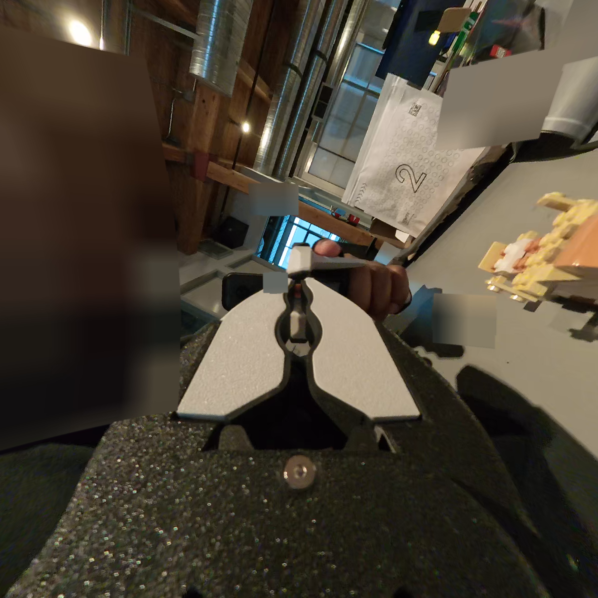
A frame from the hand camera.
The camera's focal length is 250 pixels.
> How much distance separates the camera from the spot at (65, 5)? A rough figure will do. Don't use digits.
One hundred seventy-two centimetres.
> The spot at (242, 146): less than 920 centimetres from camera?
Yes.
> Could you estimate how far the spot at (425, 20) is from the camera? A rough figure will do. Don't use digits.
Two hundred forty-eight centimetres.
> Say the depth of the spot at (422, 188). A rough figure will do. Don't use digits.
Thirty-four centimetres.
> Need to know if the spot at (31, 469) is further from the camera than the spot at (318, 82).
No.
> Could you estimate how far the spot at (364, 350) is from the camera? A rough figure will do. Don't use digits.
Eight centimetres.
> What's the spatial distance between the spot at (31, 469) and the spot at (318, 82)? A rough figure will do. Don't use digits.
Six hundred fourteen centimetres.
